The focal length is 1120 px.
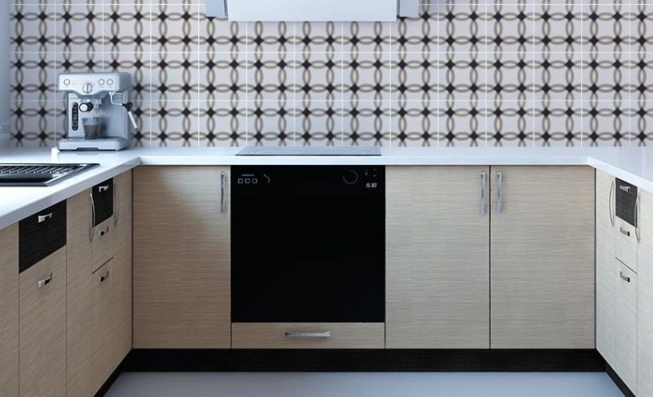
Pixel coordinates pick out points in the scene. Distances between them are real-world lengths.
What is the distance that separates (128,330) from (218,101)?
1.06m

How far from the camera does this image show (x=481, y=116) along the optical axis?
4.77 metres

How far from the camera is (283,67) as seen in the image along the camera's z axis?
4.80m

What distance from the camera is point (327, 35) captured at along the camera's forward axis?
4766 mm

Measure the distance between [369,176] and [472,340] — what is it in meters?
0.76

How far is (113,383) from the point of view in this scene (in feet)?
14.2

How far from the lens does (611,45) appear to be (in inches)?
186

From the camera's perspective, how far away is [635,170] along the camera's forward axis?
3703 millimetres

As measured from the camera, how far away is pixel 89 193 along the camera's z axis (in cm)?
375

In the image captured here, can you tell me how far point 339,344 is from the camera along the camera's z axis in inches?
174

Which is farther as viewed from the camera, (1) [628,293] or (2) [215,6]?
(2) [215,6]

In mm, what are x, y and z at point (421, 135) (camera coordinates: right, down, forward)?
(407, -269, 4789)

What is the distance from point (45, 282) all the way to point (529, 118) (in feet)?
7.71

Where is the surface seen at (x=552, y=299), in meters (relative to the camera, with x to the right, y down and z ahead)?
(0.88, 0.39, 4.34)

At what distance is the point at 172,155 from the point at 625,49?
6.41ft

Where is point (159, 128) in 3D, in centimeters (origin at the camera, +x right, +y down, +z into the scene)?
(-71, -30, 484)

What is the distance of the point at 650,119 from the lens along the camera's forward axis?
4724 millimetres

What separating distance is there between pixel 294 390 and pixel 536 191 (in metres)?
1.20

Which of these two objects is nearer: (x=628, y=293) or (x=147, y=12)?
(x=628, y=293)

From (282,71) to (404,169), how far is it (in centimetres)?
80
